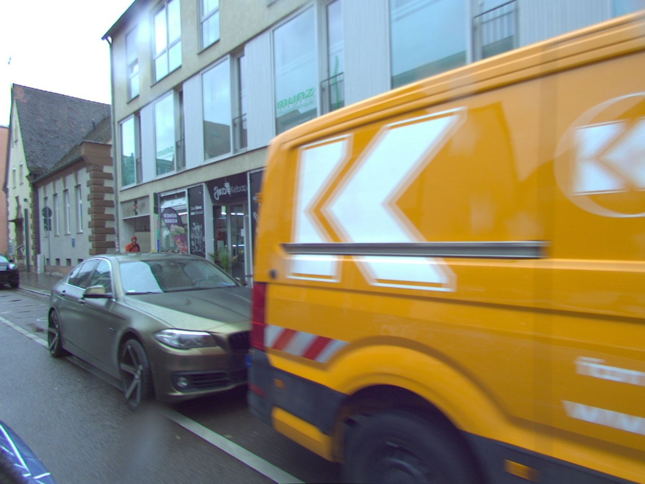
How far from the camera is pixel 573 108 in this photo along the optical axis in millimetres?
1488

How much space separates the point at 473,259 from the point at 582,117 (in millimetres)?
627

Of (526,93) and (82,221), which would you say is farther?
(82,221)

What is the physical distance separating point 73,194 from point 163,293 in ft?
59.5

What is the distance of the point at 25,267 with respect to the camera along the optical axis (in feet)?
89.5

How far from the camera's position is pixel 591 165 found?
1407 millimetres

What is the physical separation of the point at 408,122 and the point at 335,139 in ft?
1.40

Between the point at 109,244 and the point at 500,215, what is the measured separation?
2023 cm

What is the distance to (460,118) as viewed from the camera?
5.88 feet

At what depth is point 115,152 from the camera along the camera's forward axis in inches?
753

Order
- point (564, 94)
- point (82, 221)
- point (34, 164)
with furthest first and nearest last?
point (34, 164)
point (82, 221)
point (564, 94)

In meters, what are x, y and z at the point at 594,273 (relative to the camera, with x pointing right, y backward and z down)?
(0.89, -1.29, 0.10)

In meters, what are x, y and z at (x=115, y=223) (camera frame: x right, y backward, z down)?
(-8.16, -16.05, -0.72)

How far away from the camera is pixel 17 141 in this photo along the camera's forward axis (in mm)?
28116

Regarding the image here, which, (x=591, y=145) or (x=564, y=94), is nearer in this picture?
(x=591, y=145)

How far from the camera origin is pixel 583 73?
148 cm

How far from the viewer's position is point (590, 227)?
1.41m

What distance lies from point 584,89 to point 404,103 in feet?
2.29

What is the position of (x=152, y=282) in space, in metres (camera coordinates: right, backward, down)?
(-2.80, -6.72, 0.66)

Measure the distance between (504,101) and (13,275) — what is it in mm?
20014

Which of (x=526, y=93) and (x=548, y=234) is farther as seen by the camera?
(x=526, y=93)

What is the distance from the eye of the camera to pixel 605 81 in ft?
4.66

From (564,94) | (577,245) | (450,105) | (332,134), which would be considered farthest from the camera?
(332,134)
